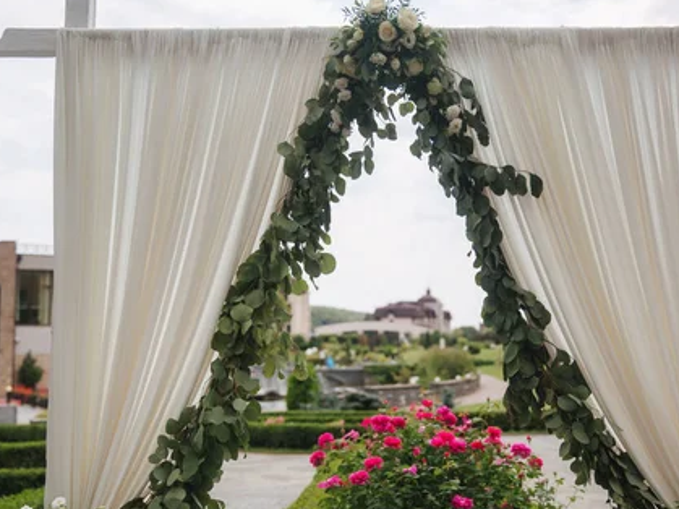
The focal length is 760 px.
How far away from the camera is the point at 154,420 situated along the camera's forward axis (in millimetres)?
2658

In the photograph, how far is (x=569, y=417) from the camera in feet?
8.28

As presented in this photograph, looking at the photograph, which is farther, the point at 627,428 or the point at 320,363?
the point at 320,363

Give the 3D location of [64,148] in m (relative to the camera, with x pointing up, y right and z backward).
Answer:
(0.39, -1.00, -2.83)

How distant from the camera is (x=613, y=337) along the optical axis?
2598mm

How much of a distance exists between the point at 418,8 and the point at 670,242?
124 centimetres

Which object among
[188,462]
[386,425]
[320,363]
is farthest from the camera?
[320,363]

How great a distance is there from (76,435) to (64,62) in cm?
135

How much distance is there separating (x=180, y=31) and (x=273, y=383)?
17103mm

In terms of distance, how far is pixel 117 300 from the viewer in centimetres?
276

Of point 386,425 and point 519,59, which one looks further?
point 386,425

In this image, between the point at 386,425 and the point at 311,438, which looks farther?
the point at 311,438

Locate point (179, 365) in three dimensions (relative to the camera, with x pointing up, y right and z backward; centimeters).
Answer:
(-38, -55, -268)

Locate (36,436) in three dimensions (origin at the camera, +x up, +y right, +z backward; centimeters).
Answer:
(-269, -447, -1159)

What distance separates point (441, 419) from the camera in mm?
4272

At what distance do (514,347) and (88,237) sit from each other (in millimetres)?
1562

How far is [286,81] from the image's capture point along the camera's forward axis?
281 cm

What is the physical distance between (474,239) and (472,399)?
13.9 m

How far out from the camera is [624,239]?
8.66 feet

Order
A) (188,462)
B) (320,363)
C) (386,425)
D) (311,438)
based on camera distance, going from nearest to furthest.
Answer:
(188,462) < (386,425) < (311,438) < (320,363)

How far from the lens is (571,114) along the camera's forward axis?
2.71 metres

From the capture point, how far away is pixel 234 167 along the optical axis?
2765 mm

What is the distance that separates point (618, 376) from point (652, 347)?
6.3 inches
